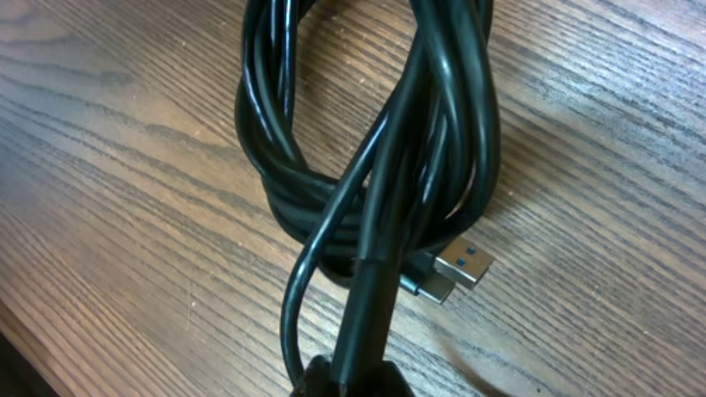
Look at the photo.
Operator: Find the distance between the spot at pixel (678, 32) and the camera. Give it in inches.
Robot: The depth is 5.3 inches.
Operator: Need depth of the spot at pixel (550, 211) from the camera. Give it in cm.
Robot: Roughly 15.3 centimetres from the viewpoint.
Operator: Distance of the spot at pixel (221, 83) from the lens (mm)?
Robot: Roughly 210 millimetres.
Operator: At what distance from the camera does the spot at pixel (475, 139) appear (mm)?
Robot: Its depth is about 96 millimetres.
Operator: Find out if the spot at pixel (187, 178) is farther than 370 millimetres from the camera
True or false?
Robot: False.
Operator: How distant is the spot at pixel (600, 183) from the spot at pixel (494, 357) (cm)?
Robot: 7.3 centimetres
